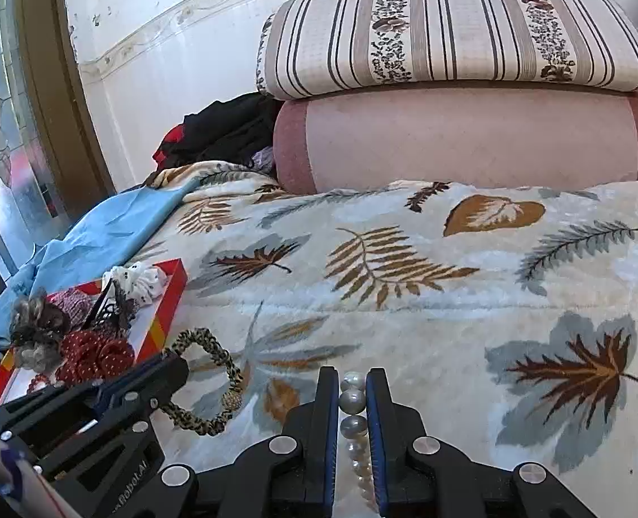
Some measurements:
- depth of the spot at pixel <625, 396>
In centimetres, please. Return JSON.
- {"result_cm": 16}
- Identify whichever of the spot at pixel <165, 311> and the spot at pixel <533, 127> lies farther from the camera. Return JSON.
- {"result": "spot at pixel <533, 127>"}
- The spot at pixel <414, 82> is how far from the camera? In centimetres, please. Return JSON.
- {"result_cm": 53}
